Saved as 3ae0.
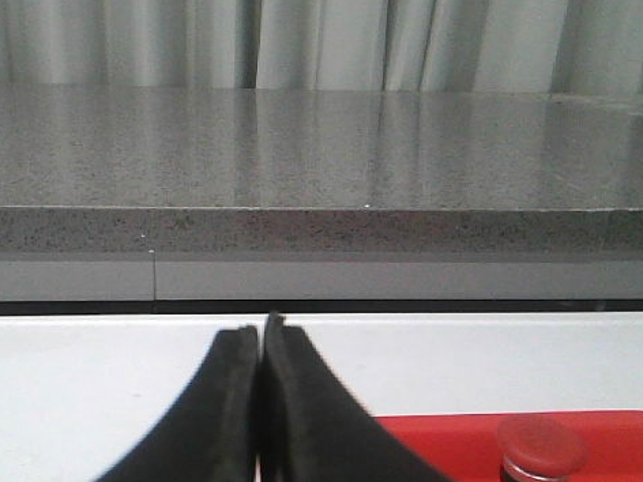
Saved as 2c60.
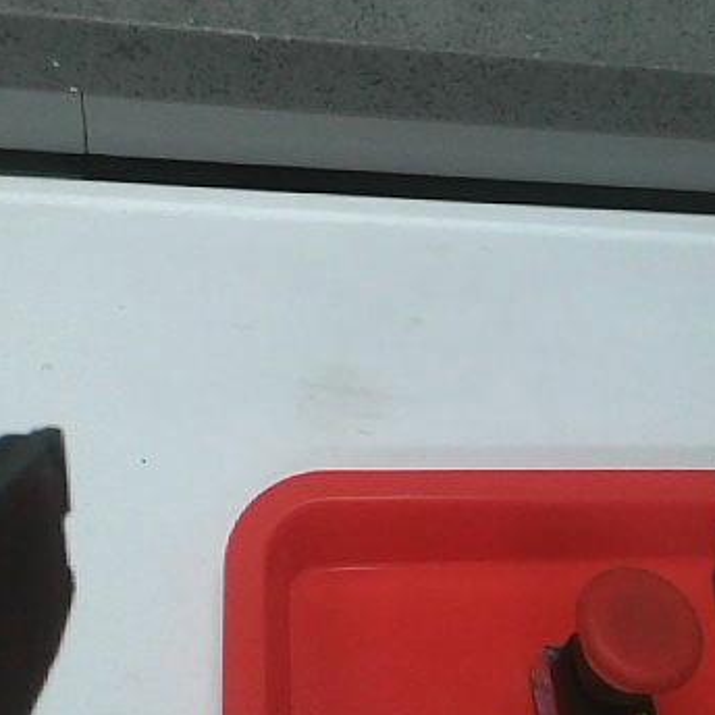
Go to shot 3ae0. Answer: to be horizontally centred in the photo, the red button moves left.
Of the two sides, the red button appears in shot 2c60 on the right.
